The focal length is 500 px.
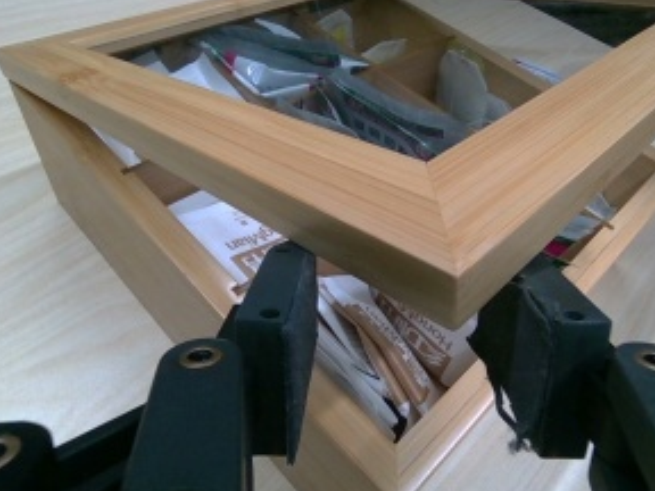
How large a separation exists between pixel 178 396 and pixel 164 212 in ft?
0.41

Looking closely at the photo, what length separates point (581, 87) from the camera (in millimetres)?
124

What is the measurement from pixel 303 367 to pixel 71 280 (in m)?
0.20

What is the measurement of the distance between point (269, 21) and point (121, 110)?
15.1 cm

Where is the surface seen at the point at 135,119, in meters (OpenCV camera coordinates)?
(-0.052, -0.035, 0.139)

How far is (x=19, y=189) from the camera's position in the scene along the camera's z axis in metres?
0.28

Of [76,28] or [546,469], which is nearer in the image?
[546,469]

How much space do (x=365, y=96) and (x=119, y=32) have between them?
120mm

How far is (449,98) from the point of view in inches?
11.40

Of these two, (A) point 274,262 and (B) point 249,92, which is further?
(B) point 249,92

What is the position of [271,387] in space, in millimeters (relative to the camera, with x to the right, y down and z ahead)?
(-8, 22, 76)

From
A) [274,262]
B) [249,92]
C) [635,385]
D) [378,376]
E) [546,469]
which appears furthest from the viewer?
[249,92]

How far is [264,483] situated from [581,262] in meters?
0.15

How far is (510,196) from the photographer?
83 mm

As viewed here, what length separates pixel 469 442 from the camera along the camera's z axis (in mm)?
211

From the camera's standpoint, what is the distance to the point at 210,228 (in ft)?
0.66

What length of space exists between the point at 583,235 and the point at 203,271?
5.91 inches

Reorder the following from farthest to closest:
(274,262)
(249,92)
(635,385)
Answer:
1. (249,92)
2. (274,262)
3. (635,385)

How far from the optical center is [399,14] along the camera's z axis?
0.31 metres

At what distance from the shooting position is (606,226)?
0.20 meters

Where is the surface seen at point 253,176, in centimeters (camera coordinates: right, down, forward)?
(-1.4, -1.3, 9.7)

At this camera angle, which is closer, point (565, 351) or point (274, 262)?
point (565, 351)

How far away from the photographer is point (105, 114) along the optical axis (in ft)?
0.53
